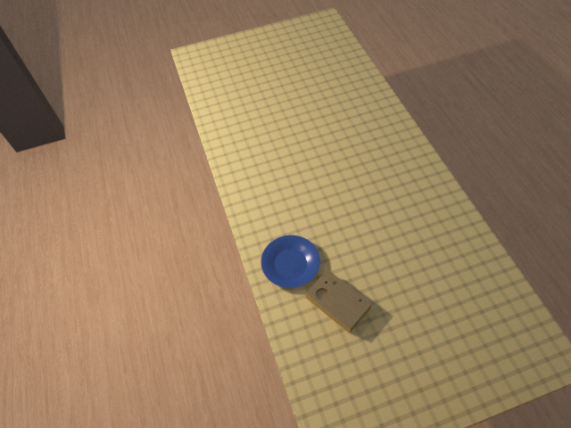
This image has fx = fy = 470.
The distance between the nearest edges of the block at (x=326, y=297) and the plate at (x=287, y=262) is 1.4 centimeters.
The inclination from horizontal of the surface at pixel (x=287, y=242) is 24°.
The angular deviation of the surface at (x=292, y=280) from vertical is 68°.
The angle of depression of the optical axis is 57°.
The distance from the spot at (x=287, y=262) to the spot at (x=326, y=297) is 13.3 centimeters.
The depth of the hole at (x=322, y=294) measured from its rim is 0.9 centimeters.
